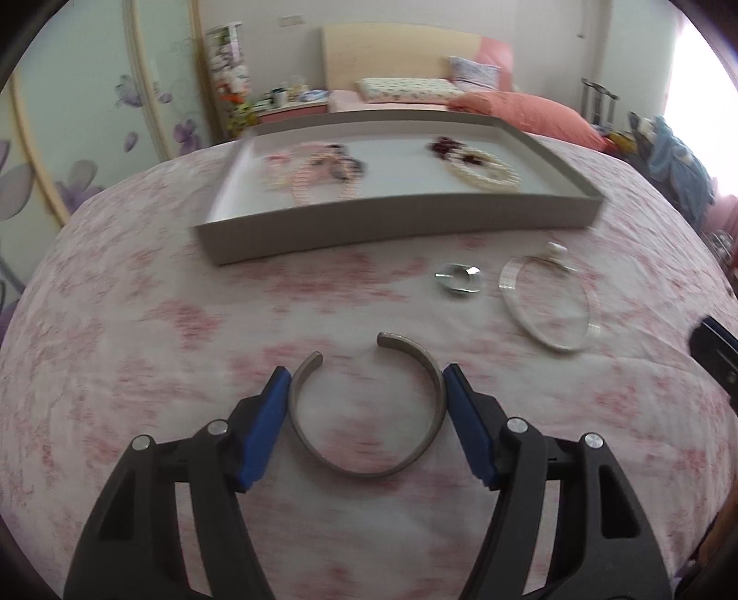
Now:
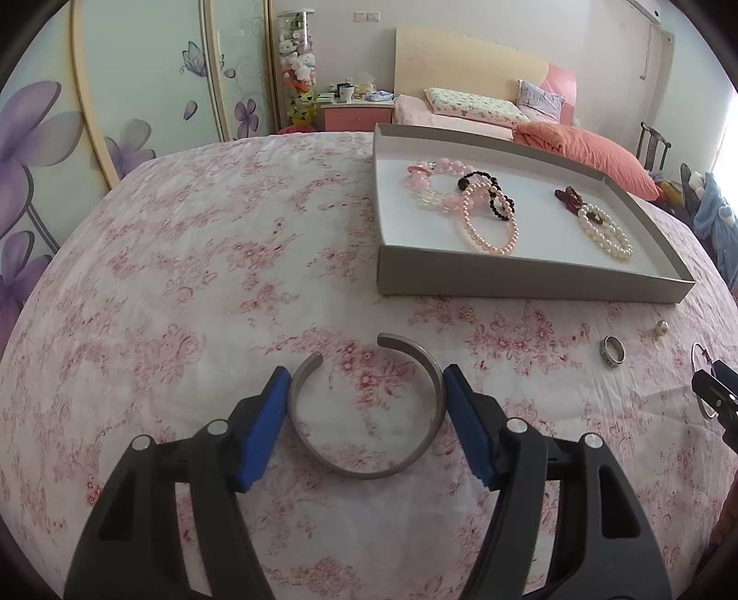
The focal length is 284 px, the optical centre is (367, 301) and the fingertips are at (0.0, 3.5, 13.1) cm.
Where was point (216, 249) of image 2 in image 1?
[121, 260]
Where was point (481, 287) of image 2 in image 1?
[289, 241]
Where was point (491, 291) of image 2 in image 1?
[304, 243]
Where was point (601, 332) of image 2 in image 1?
[449, 263]
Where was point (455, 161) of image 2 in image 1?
[312, 142]
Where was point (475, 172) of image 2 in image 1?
[327, 146]
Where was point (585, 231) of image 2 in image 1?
[455, 173]
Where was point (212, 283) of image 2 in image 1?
[115, 285]
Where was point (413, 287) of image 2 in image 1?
[234, 254]
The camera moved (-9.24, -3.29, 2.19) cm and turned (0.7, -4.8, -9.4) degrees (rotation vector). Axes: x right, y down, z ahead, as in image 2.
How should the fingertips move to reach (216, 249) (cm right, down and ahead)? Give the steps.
In image 1: (121, 260)
Lens distortion: too large to triangulate
Depth ≈ 18.1 cm
Right of the camera ≈ -10.9 cm
Down from the camera ≈ -3.7 cm
Offset = (right, down, depth) - fingertips = (-10.9, -3.7, 18.1) - (0.0, 3.5, 13.1) = (-10.9, -7.2, 5.0) cm
Between the fingers? no
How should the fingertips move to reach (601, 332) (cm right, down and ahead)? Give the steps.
In image 1: (449, 263)
Lens distortion: too large to triangulate
Depth ≈ 14.2 cm
Right of the camera ≈ 15.7 cm
Down from the camera ≈ 2.1 cm
Offset = (right, down, depth) - fingertips = (15.7, 2.1, 14.2) - (0.0, 3.5, 13.1) = (15.7, -1.4, 1.1) cm
Between the fingers? no
